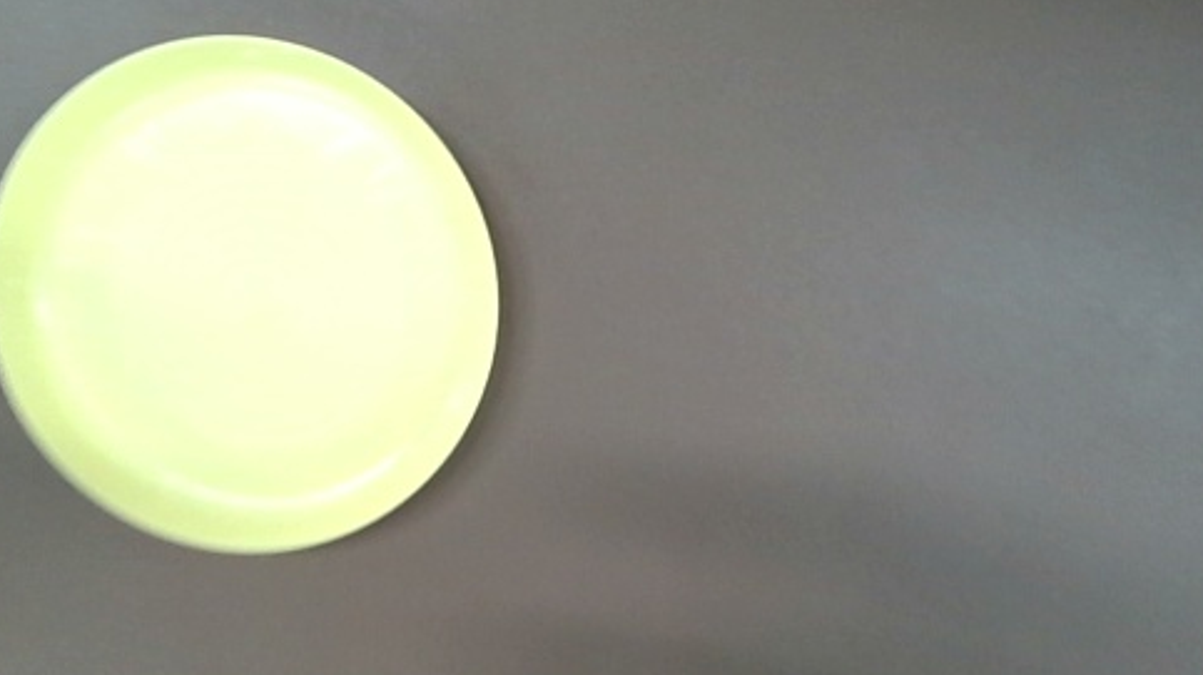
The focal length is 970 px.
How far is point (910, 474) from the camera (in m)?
0.379
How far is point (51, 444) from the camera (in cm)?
35.7
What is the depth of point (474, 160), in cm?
35.7
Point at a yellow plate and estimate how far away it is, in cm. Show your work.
Pixel: (237, 262)
Edge pixels: (240, 38), (240, 549)
Size in pixels = 549 − 38 = 511 px
Real size ≈ 18.5 cm
Depth = focal length × real size ÷ size in pixels = 970 × 18.5 ÷ 511 = 35.1 cm
